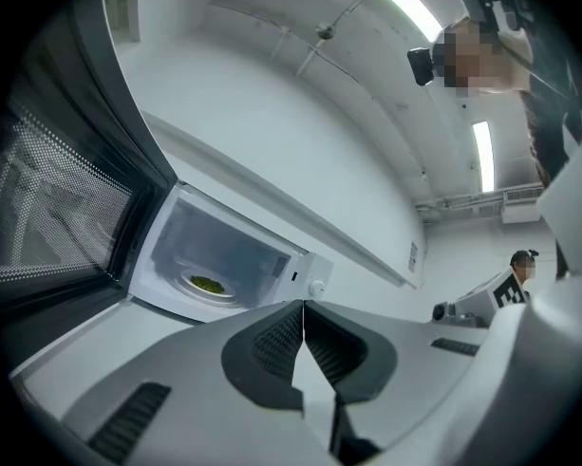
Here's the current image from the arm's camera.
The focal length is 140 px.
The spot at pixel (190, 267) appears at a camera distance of 1.4 feet.
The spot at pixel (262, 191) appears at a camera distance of 3.9 feet.
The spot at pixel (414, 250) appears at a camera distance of 7.3 feet.
